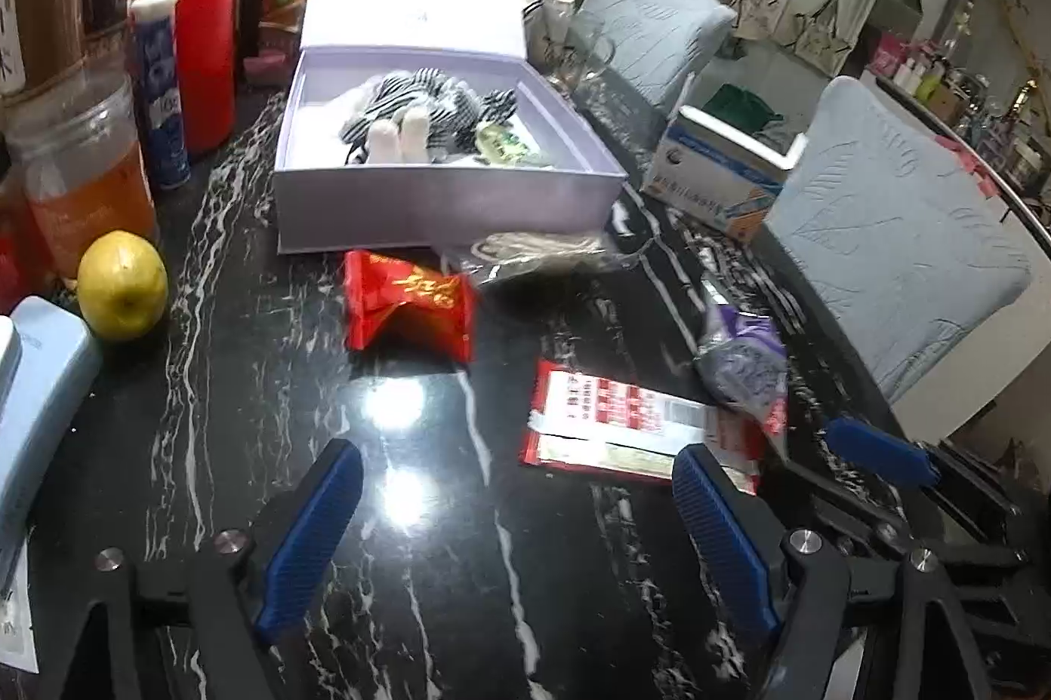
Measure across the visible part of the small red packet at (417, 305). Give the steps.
True size ~ 6.3 cm
Edges: (346, 298), (472, 312)
Size in the image = sqrt((472 - 346)**2 + (312 - 298)**2) = 127 px
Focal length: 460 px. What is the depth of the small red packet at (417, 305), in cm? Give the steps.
Distance from the camera = focal length * true size / size in the image = 460 * 6.3 / 127 = 22.8 cm
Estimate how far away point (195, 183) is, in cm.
27.5
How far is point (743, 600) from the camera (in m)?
0.06
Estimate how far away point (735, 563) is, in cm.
7.2
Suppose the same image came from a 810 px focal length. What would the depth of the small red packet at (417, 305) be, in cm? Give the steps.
Distance from the camera = focal length * true size / size in the image = 810 * 6.3 / 127 = 40.2 cm
